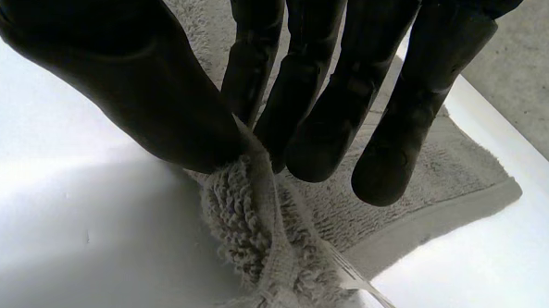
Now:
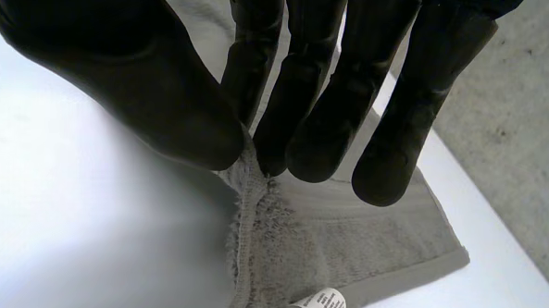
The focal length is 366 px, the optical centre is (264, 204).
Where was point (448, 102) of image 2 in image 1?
[494, 61]
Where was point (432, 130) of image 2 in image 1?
[479, 94]
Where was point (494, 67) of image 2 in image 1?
[547, 16]
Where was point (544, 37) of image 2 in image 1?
out of view
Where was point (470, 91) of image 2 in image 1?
[519, 46]
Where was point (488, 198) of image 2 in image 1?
out of view
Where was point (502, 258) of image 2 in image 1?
out of view
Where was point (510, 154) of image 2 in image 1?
out of view
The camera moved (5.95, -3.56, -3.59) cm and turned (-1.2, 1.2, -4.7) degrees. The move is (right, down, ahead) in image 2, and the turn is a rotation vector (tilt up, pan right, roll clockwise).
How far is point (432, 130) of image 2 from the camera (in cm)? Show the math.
Same point in image 1: (479, 94)
Lens distortion: small
Without the rotation = (479, 94) rotated by (1.2, -1.2, 4.7) degrees = (479, 105)
Parallax in x = 479 - 432 = 47 px
Pixels from centre = 479 - 264 = 215 px
Depth = (focal length × move right - pixels from centre × move ahead) / parallax = (366 × 5.95 - 215 × (-3.59)) / 47 = (2177.7 - (-771.85)) / 47 = 2949.55 / 47 = 62.8 cm
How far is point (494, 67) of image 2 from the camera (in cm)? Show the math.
Same point in image 1: (547, 16)
Lens distortion: small
Without the rotation = (547, 16) rotated by (1.2, -1.2, 4.7) degrees = (552, 33)
Parallax in x = 552 - 494 = 58 px
Pixels from centre = 552 - 264 = 288 px
Depth = (focal length × move right - pixels from centre × move ahead) / parallax = (366 × 5.95 - 288 × (-3.59)) / 58 = (2177.7 - (-1033.92)) / 58 = 3211.62 / 58 = 55.4 cm
